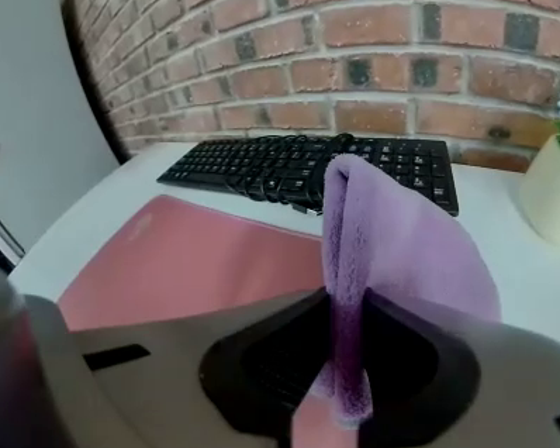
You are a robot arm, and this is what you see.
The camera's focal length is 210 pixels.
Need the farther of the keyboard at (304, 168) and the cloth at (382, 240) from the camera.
the keyboard
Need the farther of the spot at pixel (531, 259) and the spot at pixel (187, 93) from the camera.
the spot at pixel (187, 93)
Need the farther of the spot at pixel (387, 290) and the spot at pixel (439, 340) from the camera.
the spot at pixel (387, 290)
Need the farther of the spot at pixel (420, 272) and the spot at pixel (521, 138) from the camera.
the spot at pixel (521, 138)
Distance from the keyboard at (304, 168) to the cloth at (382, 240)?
about 16.6 cm
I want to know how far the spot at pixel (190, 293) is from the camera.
about 19.8 cm
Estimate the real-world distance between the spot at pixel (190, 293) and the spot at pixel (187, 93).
about 41.1 cm
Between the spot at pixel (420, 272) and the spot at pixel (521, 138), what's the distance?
about 26.1 cm
